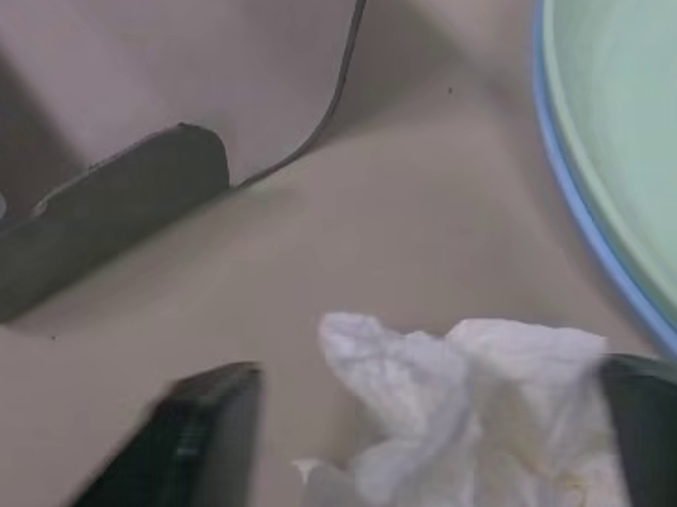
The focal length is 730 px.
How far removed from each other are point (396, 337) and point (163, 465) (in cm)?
4.8

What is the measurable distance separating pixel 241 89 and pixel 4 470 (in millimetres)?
79

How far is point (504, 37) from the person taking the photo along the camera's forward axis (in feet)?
0.513

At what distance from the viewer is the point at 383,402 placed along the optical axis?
0.339 ft

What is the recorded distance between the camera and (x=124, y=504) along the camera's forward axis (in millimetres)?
66

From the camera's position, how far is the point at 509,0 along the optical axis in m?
0.161

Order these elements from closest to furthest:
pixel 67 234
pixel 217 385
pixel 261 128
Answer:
1. pixel 217 385
2. pixel 67 234
3. pixel 261 128

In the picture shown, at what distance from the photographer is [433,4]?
0.159m

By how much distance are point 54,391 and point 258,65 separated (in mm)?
71

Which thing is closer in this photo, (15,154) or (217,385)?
(217,385)

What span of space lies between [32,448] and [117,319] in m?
0.024

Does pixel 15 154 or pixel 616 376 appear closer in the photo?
pixel 616 376

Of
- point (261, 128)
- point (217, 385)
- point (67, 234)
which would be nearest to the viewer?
point (217, 385)

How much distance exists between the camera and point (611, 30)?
0.160 m

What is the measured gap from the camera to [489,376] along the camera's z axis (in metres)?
0.100

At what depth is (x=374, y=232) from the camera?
0.132 m

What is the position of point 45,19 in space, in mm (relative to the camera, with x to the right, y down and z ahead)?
(-59, -47, 151)

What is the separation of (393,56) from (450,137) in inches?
0.87

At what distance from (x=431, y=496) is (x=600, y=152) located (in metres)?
0.083

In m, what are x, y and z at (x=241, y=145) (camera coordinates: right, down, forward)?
(-0.018, -0.020, 0.136)

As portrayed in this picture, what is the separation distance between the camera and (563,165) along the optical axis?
0.423ft

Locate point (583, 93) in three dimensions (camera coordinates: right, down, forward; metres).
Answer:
(0.050, -0.032, 0.149)

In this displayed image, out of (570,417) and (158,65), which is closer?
(570,417)
